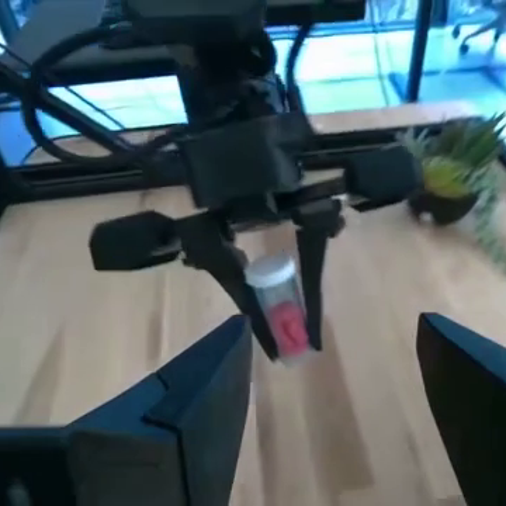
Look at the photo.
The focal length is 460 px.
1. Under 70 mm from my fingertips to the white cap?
no
